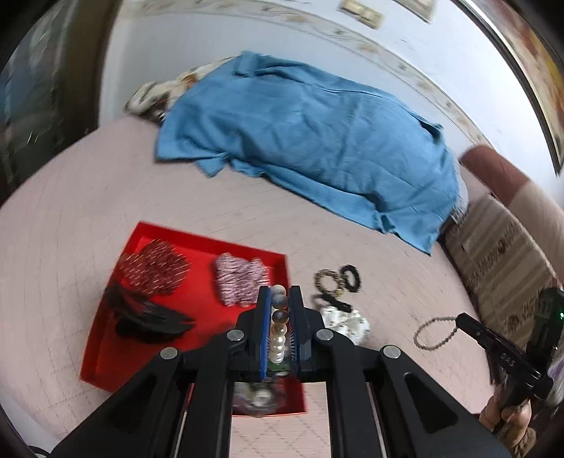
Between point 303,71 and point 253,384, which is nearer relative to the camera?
point 253,384

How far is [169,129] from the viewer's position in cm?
46.8

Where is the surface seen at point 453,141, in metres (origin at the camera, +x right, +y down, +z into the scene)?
(0.859, -0.471, 0.741)

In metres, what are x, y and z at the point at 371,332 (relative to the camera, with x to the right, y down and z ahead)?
(0.160, 0.168, 0.328)

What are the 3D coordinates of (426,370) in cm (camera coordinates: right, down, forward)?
(28.5, 26.1, 28.8)

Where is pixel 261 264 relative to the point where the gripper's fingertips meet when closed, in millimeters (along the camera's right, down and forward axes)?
(-27, 5, 174)

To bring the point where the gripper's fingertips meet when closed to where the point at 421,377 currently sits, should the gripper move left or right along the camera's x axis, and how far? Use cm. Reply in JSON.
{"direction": "right", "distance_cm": 4.7}

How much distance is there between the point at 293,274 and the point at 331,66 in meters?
0.796

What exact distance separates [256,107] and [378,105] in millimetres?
405

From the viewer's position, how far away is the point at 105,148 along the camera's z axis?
399 mm

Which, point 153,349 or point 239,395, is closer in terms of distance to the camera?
point 239,395

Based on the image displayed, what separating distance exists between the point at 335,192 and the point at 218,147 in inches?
13.46

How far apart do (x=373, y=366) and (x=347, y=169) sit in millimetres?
567

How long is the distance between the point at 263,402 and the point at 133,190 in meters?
0.414

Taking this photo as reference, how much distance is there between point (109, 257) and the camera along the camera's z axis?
0.239 meters

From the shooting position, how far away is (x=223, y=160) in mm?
517

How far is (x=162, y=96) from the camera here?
49.2 centimetres

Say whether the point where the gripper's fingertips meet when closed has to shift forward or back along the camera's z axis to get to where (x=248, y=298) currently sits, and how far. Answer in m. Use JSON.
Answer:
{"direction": "forward", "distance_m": 0.137}

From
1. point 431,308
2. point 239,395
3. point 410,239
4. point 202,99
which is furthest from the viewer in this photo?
point 410,239

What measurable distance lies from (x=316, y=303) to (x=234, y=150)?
425 millimetres

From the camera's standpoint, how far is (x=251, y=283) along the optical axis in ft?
0.908

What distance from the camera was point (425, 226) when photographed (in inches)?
25.13

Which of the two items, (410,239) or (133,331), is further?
(410,239)

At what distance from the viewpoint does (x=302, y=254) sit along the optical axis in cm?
40.5

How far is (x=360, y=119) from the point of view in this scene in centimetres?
53.8

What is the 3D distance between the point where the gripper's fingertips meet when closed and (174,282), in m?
0.168

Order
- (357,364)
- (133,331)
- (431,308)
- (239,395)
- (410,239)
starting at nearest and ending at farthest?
(357,364) < (239,395) < (133,331) < (431,308) < (410,239)
